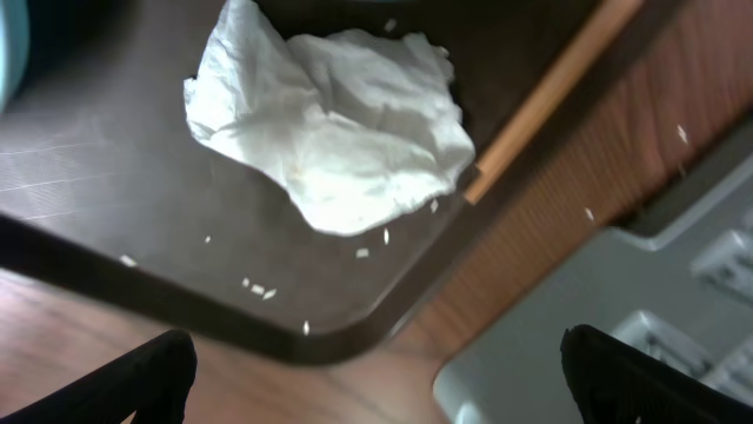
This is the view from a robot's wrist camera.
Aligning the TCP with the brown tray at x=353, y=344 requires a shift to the left.
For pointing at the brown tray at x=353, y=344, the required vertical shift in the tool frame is down.
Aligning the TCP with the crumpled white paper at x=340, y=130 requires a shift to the left.
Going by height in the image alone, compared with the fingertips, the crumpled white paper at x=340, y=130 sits higher.
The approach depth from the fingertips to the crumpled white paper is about 8cm.
